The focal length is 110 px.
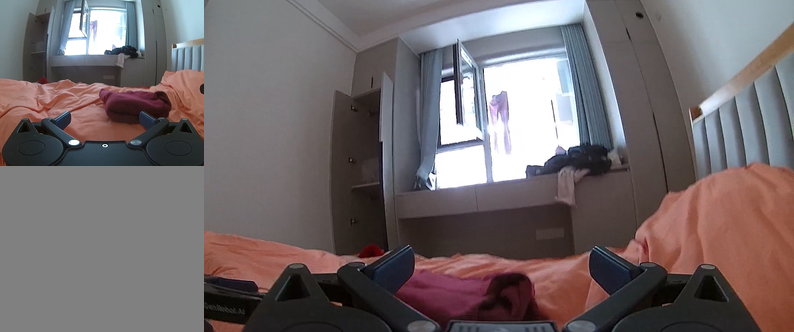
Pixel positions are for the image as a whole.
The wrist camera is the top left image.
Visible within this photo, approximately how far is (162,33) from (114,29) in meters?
1.291

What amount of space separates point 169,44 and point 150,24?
1.849ft

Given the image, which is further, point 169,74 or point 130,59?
point 130,59

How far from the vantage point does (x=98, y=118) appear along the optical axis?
289mm

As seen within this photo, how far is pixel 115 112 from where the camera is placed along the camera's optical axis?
25.9 cm

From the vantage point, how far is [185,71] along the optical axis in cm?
69.3

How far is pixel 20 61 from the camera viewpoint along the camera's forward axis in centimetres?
151.1

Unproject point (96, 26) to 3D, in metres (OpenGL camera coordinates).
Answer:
(-0.176, 1.527, -2.578)

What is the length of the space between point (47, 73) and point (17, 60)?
670 mm

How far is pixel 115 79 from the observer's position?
94.60 inches

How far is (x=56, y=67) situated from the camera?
210.5 centimetres

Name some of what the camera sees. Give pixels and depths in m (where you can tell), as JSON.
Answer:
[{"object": "orange bedsheet", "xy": [47, 102], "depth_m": 0.500}, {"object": "open wardrobe", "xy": [36, 45], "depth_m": 1.879}, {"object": "dark red garment", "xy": [135, 103], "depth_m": 0.260}, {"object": "padded grey headboard", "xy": [195, 57]}, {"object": "window bench", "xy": [89, 59]}]

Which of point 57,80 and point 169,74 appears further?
point 57,80

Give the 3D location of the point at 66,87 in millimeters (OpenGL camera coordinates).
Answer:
(-265, -36, -759)

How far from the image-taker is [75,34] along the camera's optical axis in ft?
7.943

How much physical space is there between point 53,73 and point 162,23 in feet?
8.383

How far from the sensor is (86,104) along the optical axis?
1.507 feet
